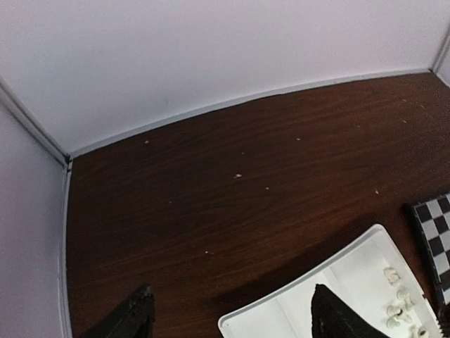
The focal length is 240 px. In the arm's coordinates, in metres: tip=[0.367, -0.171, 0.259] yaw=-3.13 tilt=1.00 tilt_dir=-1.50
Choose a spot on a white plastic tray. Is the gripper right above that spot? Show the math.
White plastic tray: at (354, 272)
Going straight down, the gripper lands at: (249, 307)
Offset right in the picture ≈ 0.157 m
Offset up in the picture ≈ 0.037 m
Picture right, in the arm's axes = (cos(yaw), sin(yaw)) = (cos(-3.13), sin(-3.13)) = (-1.000, -0.012)
Picture up, in the arm's axes = (-sin(yaw), cos(yaw)) = (0.012, -1.000)
Move = offset right × picture right + offset up × picture up = 0.157 × (-1.000, -0.012) + 0.037 × (0.012, -1.000) = (-0.157, -0.039) m
Goal = tip + move = (0.367, -0.171) + (-0.157, -0.039) = (0.210, -0.210) m
Distance to move = √((-0.157)² + (-0.039)²) = 0.162 m
Lined up (within 0.02 m)? 0.162 ≥ 0.02, so no
